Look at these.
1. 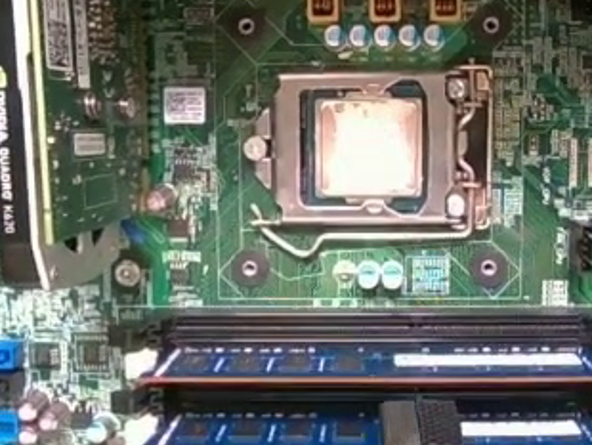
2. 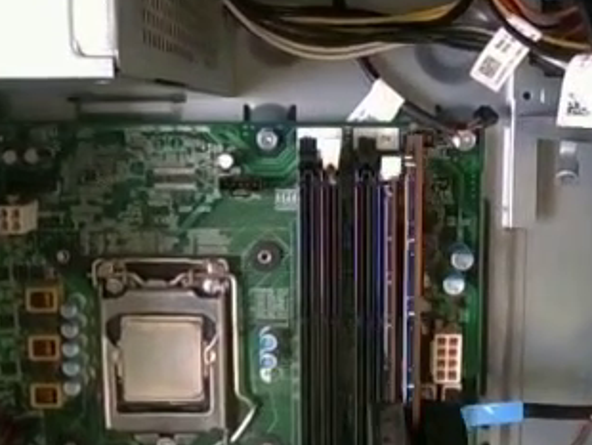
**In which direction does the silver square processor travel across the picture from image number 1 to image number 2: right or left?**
left

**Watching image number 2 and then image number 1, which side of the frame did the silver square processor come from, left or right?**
left

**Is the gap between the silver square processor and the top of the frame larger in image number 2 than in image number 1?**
yes

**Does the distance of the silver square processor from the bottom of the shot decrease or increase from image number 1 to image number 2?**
decrease

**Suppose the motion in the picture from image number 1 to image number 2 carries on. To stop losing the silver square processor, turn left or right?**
left

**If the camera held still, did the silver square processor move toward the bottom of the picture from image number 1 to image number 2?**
yes

